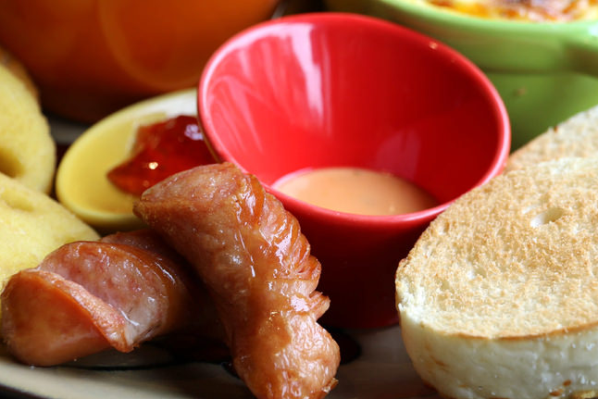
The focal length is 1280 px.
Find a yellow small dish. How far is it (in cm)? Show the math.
Pixel: (106, 155)
Opposite edges: (74, 211), (190, 88)
Size in pixels = √((190 − 74)² + (211 − 88)²) = 169 px
Actual size ≈ 4.3 cm
Depth = focal length × actual size ÷ size in pixels = 1280 × 4.3 ÷ 169 = 32.6 cm
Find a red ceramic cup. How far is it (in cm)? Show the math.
Pixel: (354, 127)
Opposite edges: (249, 31), (433, 216)
Size in pixels = √((433 − 249)² + (216 − 31)²) = 261 px
Actual size ≈ 6.9 cm
Depth = focal length × actual size ÷ size in pixels = 1280 × 6.9 ÷ 261 = 33.8 cm
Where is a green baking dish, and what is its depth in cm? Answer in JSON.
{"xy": [535, 47], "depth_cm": 34.2}
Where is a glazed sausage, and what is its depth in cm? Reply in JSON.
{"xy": [251, 280], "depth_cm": 27.4}
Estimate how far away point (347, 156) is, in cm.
35.0
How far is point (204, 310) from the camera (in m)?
0.286
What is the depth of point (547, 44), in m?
0.341
